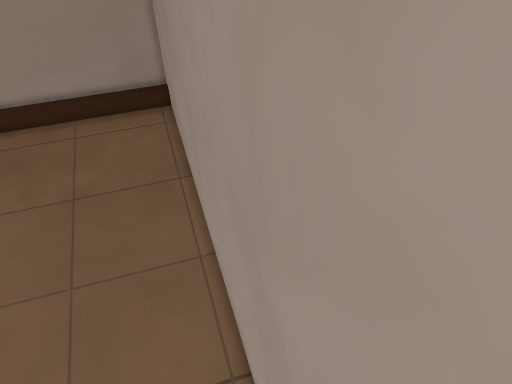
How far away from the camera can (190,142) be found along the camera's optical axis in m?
1.296

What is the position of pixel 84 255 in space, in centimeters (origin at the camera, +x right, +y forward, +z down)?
(-56.1, 126.6, 20.8)

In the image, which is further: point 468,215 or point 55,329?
point 55,329

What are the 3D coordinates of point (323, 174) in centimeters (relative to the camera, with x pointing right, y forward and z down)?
(4.7, 27.0, -1.2)

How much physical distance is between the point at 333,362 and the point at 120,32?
5.581 feet

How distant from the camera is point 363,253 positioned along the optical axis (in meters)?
0.236

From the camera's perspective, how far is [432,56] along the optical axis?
0.146 meters

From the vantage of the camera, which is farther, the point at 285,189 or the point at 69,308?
the point at 69,308

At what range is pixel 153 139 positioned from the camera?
5.614 feet

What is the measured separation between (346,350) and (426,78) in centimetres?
22.4

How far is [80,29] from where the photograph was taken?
1612 millimetres

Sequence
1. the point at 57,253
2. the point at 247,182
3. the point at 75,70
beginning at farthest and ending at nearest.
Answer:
1. the point at 75,70
2. the point at 57,253
3. the point at 247,182

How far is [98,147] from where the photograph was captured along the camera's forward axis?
1.670m

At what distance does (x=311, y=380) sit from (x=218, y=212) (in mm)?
563

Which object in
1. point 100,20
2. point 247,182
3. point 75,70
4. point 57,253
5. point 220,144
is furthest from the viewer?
point 75,70

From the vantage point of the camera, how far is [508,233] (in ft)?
0.425

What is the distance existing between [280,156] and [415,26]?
21.3 cm

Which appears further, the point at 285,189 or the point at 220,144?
the point at 220,144

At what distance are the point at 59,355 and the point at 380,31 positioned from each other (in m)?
1.157

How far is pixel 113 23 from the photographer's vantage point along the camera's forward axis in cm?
163.5

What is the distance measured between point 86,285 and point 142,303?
194 mm

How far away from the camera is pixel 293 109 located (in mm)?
299

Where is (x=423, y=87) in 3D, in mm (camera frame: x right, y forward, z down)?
(67, 154, -42)
